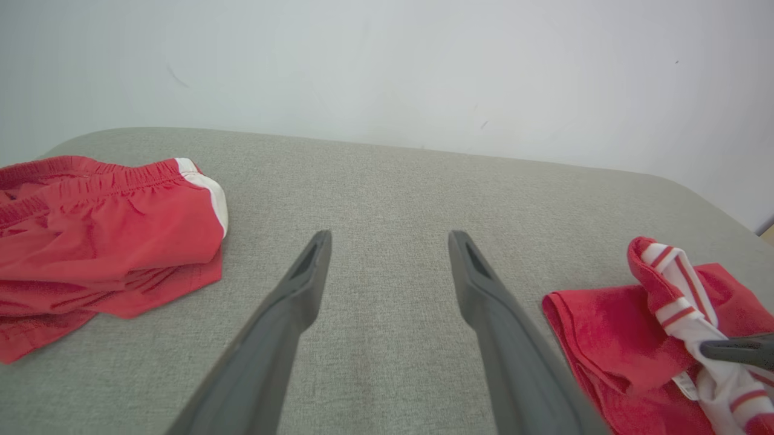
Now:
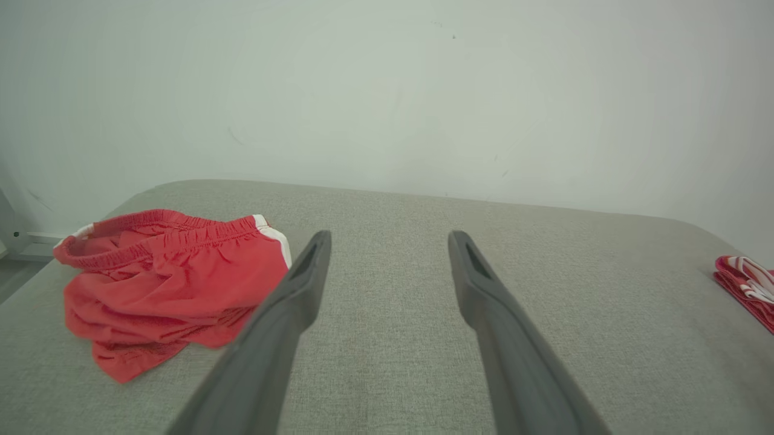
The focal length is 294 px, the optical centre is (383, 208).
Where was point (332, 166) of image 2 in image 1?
[294, 115]
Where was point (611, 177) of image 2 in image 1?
[591, 131]
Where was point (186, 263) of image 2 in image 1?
[89, 217]
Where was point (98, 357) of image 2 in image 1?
out of view
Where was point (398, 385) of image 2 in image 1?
[354, 353]
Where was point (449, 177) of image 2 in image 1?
[424, 129]
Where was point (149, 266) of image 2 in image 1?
[46, 222]
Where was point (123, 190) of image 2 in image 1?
[54, 144]
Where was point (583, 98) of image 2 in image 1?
[569, 42]
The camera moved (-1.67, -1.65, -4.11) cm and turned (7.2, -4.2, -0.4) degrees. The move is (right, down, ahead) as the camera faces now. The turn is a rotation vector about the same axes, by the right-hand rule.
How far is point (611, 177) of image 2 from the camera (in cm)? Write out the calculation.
Same point in image 1: (591, 131)
Lens distortion: small
Without the rotation = (591, 131) rotated by (-7.2, 4.2, 0.4) degrees = (620, 168)
Shift in x = 620 − 611 = 9 px, too small to triangulate
Depth by eye ≈ 65.9 cm
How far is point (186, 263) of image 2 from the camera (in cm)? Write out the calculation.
Same point in image 1: (89, 217)
Lens distortion: too large to triangulate
Depth by eye ≈ 23.3 cm
